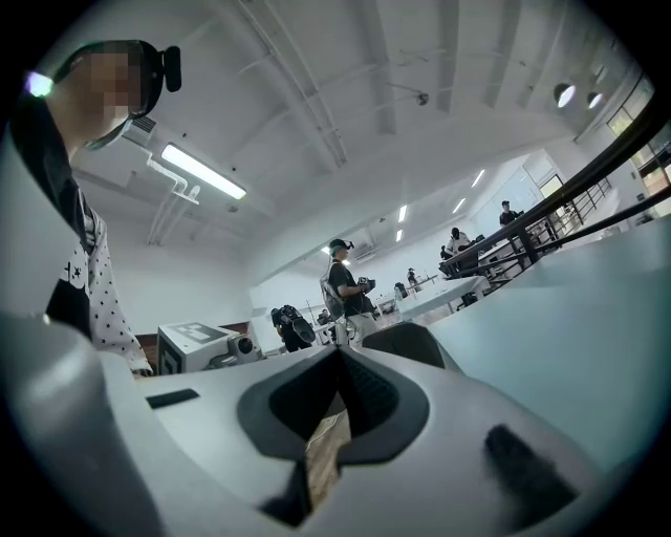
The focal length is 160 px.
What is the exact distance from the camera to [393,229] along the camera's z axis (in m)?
5.284

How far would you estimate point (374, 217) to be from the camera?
260.4 centimetres

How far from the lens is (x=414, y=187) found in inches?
95.28

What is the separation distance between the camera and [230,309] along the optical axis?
2.601 m

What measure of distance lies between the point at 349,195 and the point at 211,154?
7.528 feet

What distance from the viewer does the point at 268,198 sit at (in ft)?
9.230

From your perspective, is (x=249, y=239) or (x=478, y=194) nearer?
(x=249, y=239)

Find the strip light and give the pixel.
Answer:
(201,173)

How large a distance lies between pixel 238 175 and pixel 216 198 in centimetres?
52.5

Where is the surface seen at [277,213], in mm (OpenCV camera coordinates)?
(-1335, -1157, 3102)

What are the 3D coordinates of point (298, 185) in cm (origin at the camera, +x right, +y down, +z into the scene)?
(-84.4, -165.4, 287.7)

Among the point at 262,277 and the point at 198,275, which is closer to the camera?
the point at 198,275

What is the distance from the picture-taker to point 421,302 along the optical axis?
1382mm

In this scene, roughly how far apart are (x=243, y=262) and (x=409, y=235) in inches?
198.76

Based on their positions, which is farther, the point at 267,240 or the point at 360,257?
the point at 360,257

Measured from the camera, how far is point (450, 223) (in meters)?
4.841

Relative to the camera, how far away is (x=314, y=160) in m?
2.527

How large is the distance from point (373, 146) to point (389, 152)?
1.159 ft
